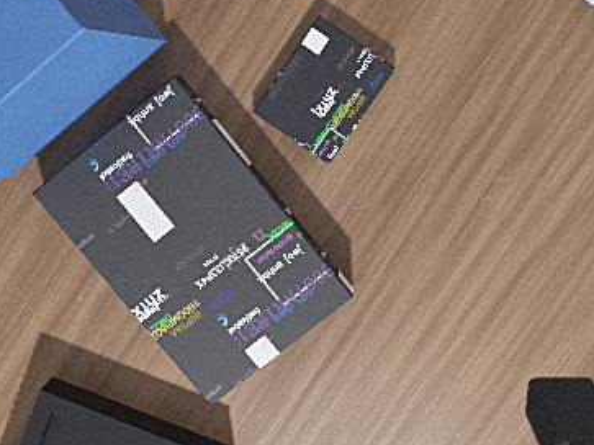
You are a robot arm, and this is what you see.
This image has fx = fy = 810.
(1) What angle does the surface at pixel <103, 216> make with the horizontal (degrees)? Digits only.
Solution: 0
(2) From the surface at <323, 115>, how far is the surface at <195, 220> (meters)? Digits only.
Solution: 0.074
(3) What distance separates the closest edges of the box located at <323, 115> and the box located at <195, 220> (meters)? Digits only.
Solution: 0.016
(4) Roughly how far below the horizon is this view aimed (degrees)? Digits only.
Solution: 79
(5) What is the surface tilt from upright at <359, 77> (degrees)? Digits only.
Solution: 90
